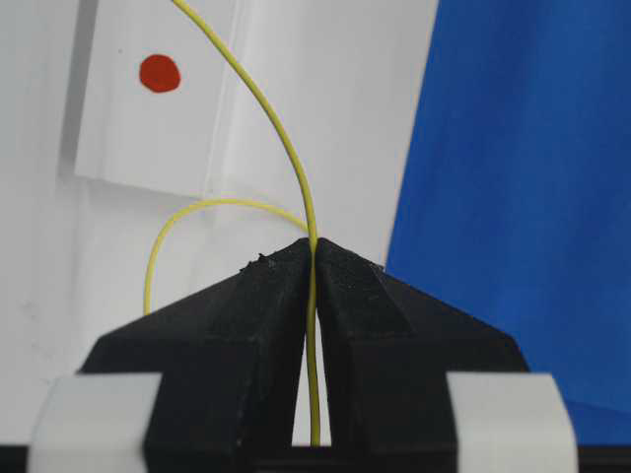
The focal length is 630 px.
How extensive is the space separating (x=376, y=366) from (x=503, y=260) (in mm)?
245

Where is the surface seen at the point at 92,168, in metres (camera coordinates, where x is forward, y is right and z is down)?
(0.261, -0.089, -0.027)

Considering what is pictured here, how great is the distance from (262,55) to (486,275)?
0.147 m

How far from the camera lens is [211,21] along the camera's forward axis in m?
0.254

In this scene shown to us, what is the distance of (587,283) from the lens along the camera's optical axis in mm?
305

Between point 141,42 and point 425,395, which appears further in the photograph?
point 141,42

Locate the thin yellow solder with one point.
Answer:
(287, 148)

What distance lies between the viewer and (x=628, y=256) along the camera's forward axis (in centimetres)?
30.3

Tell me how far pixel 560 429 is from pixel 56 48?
0.262 meters

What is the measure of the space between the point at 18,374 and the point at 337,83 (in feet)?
0.649

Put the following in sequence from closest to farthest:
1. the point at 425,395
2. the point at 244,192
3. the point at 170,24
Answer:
the point at 425,395
the point at 170,24
the point at 244,192

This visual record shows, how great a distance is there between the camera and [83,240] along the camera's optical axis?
281 mm

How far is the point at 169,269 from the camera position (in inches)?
11.25

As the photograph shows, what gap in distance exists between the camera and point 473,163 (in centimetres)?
29.4

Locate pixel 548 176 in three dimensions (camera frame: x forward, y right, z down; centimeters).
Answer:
(29.6, 11.5, -2.6)

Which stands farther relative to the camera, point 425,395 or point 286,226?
point 286,226

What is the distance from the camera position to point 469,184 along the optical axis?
0.968ft

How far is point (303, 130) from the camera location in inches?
11.01
